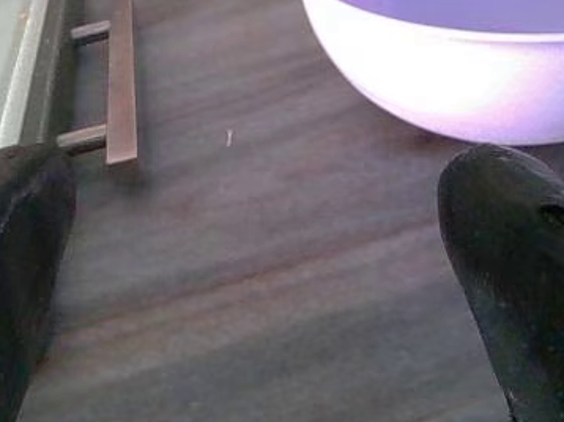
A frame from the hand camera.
- the spot at pixel (186,139) depth (from camera): 24.2 cm
- the spot at pixel (463,167) observed depth: 10.0 cm
- distance between the spot at pixel (512,207) and the spot at pixel (186,139): 17.2 cm
- camera-nearest of the spot at pixel (126,208) and the spot at pixel (522,213): the spot at pixel (522,213)
- depth of the spot at pixel (512,207): 8.4 cm
- range the spot at pixel (522,213) to the spot at pixel (463,167): 2.0 cm
